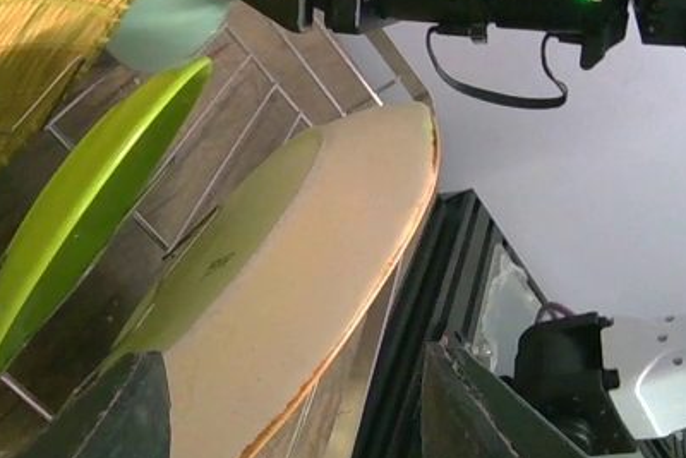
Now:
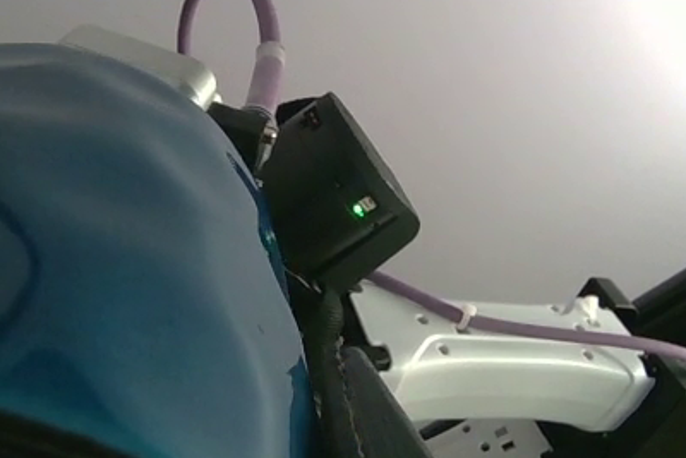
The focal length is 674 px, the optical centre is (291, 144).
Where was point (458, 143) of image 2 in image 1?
out of view
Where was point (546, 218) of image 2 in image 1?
out of view
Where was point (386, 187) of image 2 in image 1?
moved
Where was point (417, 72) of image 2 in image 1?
out of view
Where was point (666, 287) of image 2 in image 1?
out of view
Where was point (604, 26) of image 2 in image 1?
out of view
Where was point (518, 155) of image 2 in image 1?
out of view
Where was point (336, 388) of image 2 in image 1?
on the gripper
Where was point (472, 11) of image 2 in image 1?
out of view
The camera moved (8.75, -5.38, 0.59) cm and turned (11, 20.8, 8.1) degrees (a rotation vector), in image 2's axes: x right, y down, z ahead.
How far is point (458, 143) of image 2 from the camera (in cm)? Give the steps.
In image 1: out of view, so can't triangulate
Estimated depth ≈ 70.4 cm
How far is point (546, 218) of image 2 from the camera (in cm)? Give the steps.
In image 1: out of view, so can't triangulate
Estimated depth ≈ 73.1 cm
